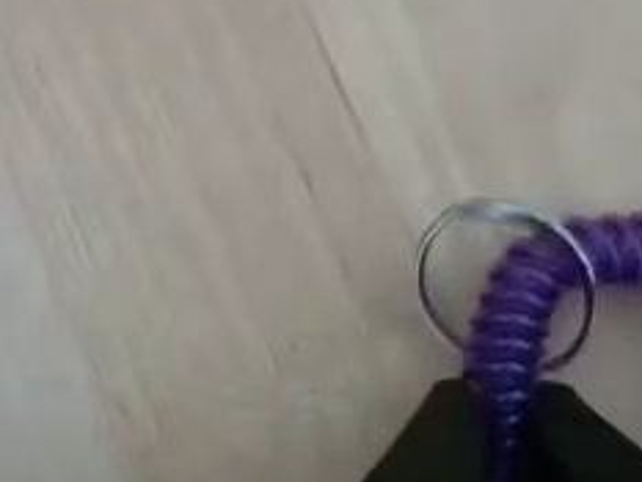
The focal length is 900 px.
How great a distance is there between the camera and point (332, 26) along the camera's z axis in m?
0.119

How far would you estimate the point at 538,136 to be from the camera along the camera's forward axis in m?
0.112

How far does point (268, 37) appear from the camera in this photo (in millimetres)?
120

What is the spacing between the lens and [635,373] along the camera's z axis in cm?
10.3

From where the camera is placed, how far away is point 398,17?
0.386ft

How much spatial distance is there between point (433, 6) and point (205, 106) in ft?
0.107

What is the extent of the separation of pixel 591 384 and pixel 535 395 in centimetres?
1.0

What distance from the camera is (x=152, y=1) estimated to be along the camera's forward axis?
12.3cm

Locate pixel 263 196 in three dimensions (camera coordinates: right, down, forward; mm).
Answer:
(-7, -6, 117)

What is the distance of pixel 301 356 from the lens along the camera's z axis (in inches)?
4.43

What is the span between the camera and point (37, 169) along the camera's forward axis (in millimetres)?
122

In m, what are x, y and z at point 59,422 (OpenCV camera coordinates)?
(-0.033, 0.023, 0.117)
